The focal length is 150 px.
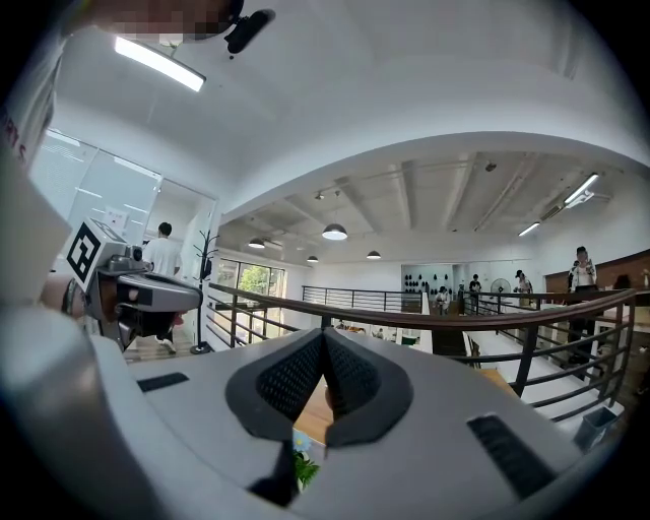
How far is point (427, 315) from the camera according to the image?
713mm

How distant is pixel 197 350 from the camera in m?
1.608

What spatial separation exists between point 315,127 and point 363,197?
3.074 meters

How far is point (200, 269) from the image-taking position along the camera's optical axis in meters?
1.825

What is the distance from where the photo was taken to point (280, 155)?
1723mm

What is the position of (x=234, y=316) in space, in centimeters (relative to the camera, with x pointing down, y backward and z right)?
(74.9, -169.1, -113.5)

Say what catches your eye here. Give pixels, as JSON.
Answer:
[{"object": "plant", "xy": [304, 468]}]

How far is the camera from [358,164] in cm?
117.1

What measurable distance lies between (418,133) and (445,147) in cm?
22.8

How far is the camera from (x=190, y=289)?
154mm

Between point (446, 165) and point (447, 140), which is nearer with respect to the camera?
point (447, 140)

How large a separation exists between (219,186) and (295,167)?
67.55 inches

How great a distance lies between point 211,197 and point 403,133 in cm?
274.2

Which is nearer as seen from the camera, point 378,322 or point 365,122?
point 378,322

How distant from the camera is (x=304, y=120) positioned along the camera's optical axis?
64.72 inches

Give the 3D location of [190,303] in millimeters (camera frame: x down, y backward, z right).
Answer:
(55, -144, -159)

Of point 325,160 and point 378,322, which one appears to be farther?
point 325,160

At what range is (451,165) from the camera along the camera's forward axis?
8.080 ft
